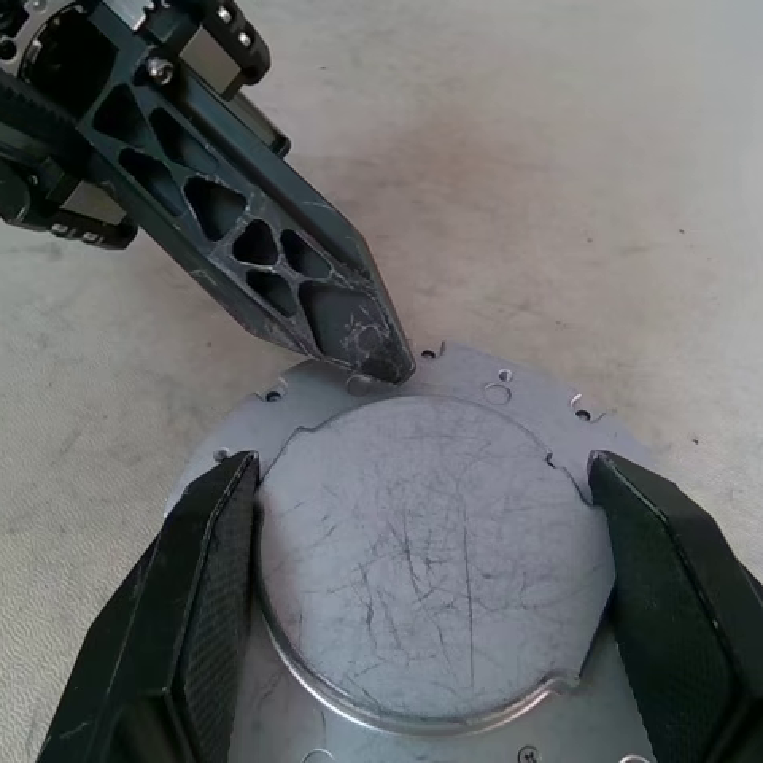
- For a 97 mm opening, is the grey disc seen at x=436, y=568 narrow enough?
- Yep.
